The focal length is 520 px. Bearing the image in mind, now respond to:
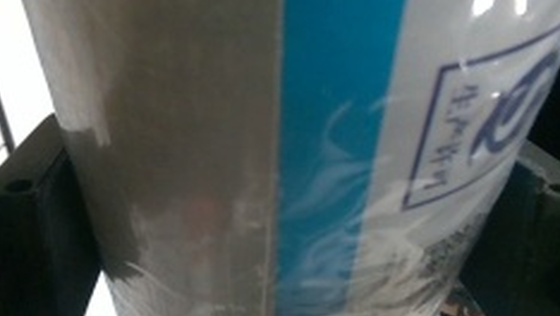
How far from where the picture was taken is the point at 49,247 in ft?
0.248

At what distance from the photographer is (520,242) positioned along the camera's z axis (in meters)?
0.085

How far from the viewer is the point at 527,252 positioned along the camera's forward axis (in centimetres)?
8.4

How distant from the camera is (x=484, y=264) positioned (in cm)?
9.5

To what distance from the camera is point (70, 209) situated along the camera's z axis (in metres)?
0.084

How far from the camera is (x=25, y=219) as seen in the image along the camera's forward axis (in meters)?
0.073

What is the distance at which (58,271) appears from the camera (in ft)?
0.257
